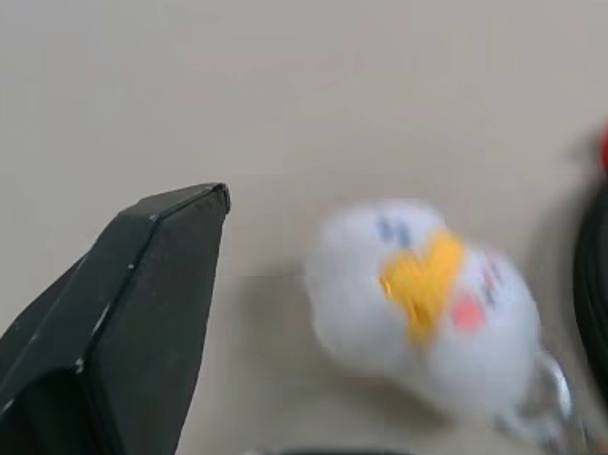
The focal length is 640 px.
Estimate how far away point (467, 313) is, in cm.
16.9
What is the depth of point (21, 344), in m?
0.062
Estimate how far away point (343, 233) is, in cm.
18.5
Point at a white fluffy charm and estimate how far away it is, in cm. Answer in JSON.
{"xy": [421, 308], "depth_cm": 16.9}
